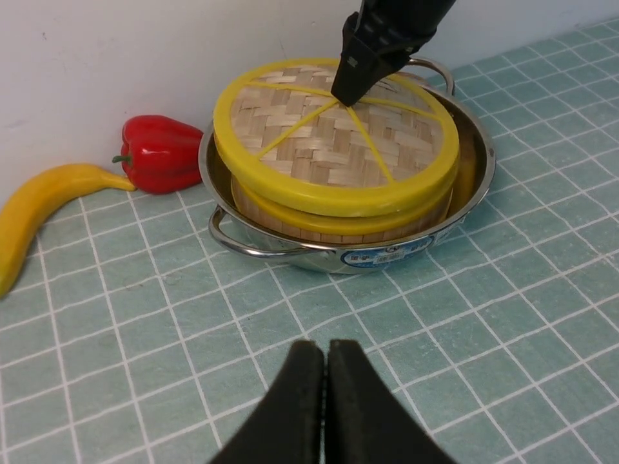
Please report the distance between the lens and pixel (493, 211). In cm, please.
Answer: 59.2
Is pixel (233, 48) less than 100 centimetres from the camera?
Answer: yes
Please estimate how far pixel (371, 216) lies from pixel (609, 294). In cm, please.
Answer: 22.8
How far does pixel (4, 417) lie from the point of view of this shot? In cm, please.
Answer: 43.6
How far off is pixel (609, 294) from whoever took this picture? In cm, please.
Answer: 51.4
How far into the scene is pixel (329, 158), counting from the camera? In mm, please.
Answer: 475
